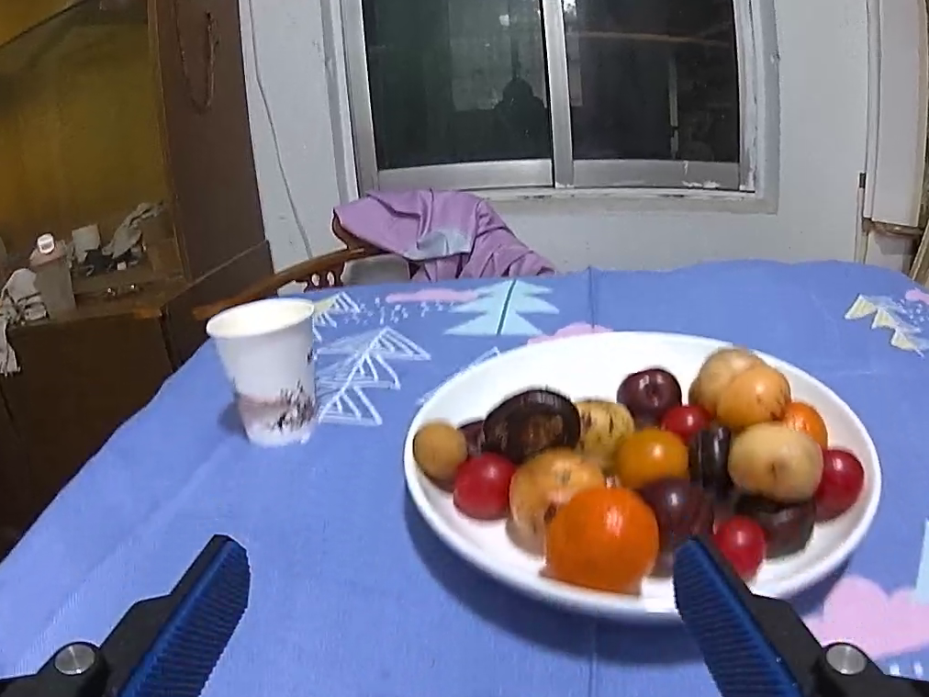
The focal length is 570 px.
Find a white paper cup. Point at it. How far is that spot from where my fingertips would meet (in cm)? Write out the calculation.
Where the fingertips would meet: pixel (458, 537), depth ~ 13.1 cm
White paper cup: pixel (266, 342), depth ~ 33.3 cm
Ahead = object depth - fingertip depth = 33.3 - 13.1 = 20.2 cm
Right of the fingertips ~ -11.8 cm
Down from the fingertips ~ -6.4 cm
Total distance = sqrt(ahead**2 + right**2 + down**2) = sqrt(20.2**2 + (-11.8)**2 + (-6.4)**2) = 24.3 cm
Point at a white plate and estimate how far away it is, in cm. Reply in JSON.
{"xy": [583, 367], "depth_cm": 38.7}
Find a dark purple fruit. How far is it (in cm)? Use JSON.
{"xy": [787, 524], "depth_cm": 21.6}
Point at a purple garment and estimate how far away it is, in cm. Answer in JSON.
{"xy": [450, 234], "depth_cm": 112.3}
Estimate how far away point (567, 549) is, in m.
0.202
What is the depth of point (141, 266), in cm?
119.6
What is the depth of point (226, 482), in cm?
32.7
